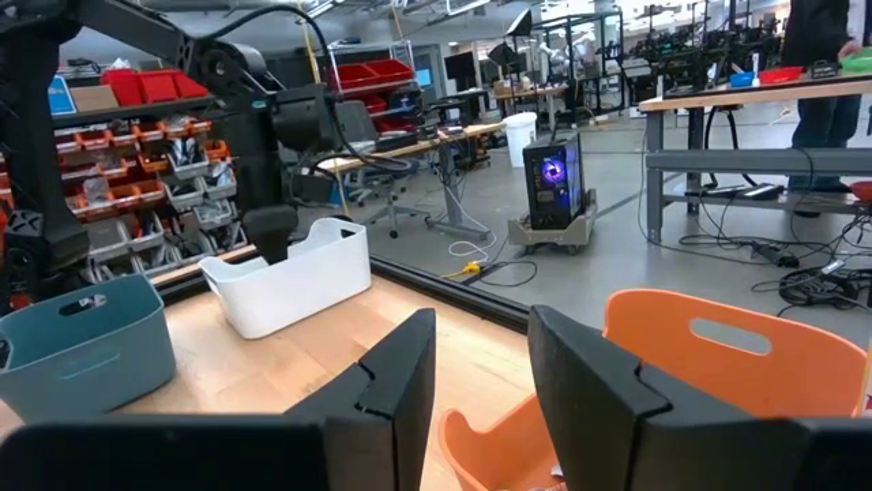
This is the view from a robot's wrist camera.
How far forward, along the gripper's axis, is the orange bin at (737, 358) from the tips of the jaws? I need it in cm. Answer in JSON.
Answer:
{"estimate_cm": 14.1}
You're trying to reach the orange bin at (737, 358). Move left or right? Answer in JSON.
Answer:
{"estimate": "right"}
